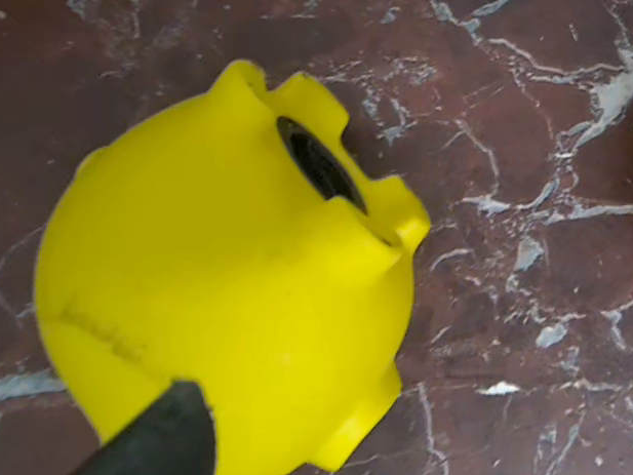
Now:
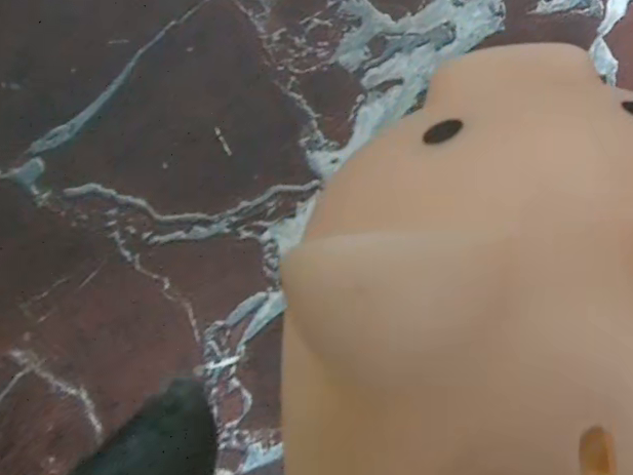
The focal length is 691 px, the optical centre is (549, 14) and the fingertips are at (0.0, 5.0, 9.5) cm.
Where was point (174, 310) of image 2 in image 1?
[541, 120]
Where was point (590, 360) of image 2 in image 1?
out of view
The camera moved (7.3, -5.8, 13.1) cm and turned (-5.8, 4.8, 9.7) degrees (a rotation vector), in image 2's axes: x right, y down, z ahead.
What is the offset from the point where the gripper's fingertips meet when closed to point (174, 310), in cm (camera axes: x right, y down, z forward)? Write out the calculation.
In image 1: (541, 120)
Lens distortion: small
Without the rotation = (541, 120) rotated by (5.8, -4.8, -9.7) degrees = (496, 55)
Parallax in x = 496 - 174 = 322 px
Pixels from centre = 496 - 549 = -53 px
Depth = (focal length * move right - pixels from centre * move ahead) / parallax = (691 * 7.3 - (-53) * 13.1) / 322 = (5044.3 - (-694.3)) / 322 = 5738.6 / 322 = 17.8 cm
Right of the camera: about -9.7 cm
Down from the camera: about 7.2 cm
From the fingertips = (right, down, depth) - fingertips = (-9.7, 7.2, 17.8) - (0.0, 5.0, 9.5) = (-9.7, 2.2, 8.3) cm
Is that point where the fingertips would close? no
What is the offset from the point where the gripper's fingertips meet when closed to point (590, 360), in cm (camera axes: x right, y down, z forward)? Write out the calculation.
In image 1: out of view, so can't triangulate
Depth: about 10.0 cm
Right of the camera: about 0.6 cm
Down from the camera: about 4.7 cm
From the fingertips = (right, down, depth) - fingertips = (0.6, 4.7, 10.0) - (0.0, 5.0, 9.5) = (0.6, -0.3, 0.5) cm
Is that point where the fingertips would close? maybe
